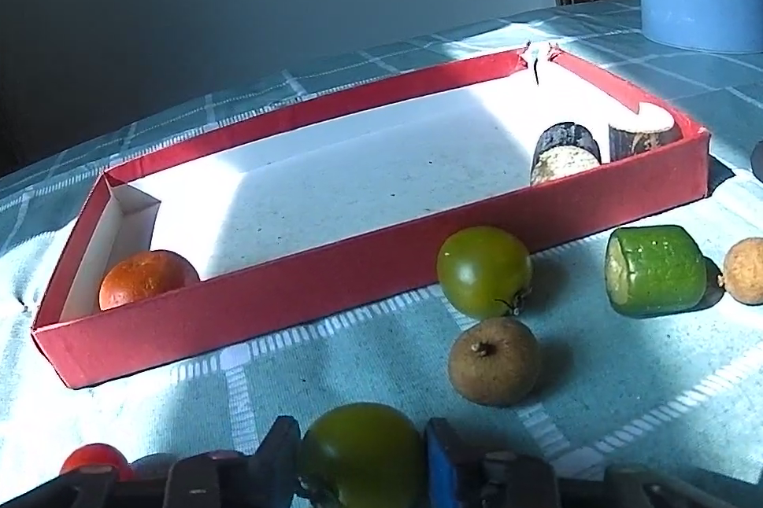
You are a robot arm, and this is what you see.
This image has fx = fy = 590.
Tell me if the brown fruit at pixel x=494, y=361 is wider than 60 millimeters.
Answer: No.
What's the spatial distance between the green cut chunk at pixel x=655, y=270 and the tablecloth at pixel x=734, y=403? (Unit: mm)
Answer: It's about 54 millimeters.
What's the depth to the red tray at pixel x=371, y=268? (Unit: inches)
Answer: Its depth is about 9.0 inches.
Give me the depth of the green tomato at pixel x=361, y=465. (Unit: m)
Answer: It's roughly 0.133 meters from the lens.
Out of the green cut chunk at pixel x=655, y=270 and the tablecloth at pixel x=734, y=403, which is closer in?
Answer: Should be the tablecloth.
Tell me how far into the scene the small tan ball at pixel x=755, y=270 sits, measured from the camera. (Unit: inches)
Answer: Depth: 6.9 inches.
